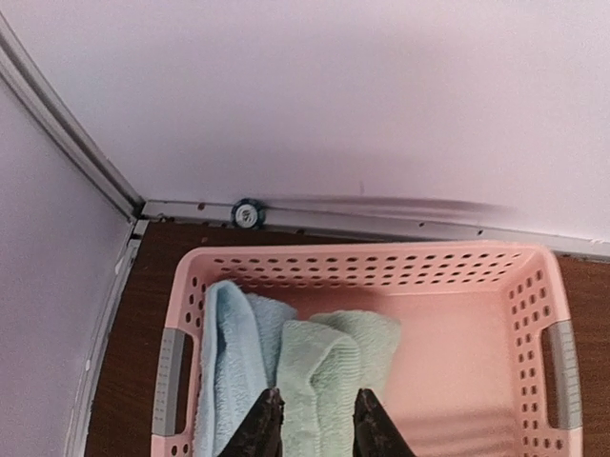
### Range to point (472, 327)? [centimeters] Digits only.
26.1

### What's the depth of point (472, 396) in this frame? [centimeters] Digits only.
23.2

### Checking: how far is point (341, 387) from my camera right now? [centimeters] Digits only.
20.1

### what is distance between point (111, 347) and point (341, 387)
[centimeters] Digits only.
25.8

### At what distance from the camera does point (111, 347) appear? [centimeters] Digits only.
29.2

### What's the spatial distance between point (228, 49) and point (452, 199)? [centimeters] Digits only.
24.2

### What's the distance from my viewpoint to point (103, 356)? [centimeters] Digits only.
28.8

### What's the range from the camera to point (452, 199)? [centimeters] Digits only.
29.6

